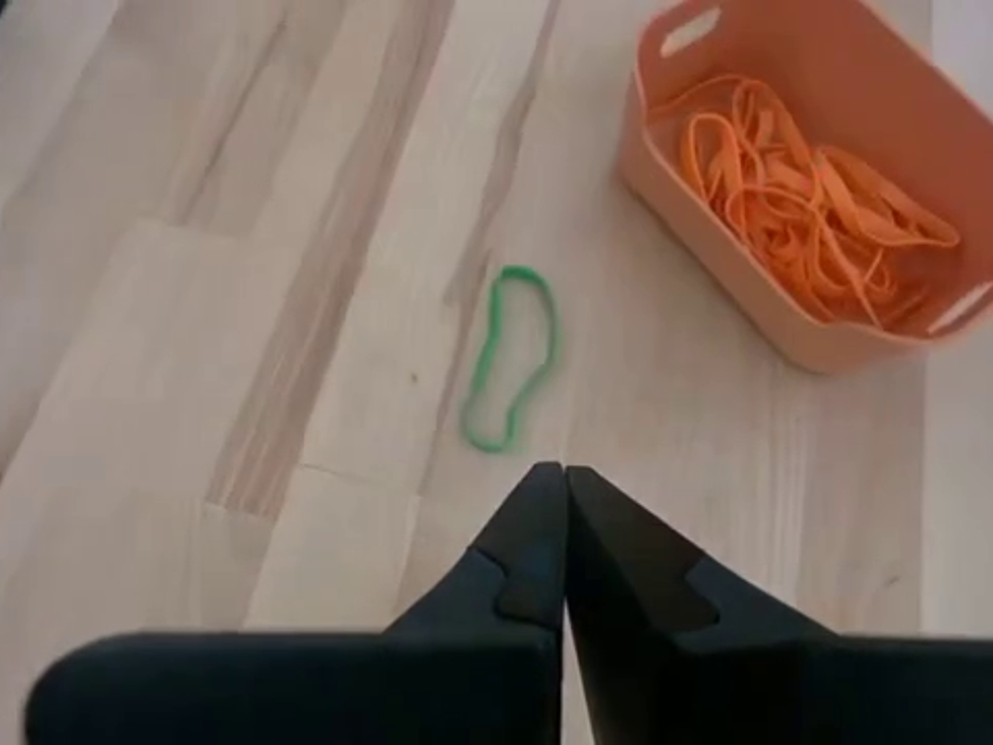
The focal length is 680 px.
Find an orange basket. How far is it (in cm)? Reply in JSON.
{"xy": [871, 102], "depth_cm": 26.4}
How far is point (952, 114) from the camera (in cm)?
25.3
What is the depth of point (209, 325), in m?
0.251
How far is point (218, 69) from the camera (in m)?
0.288
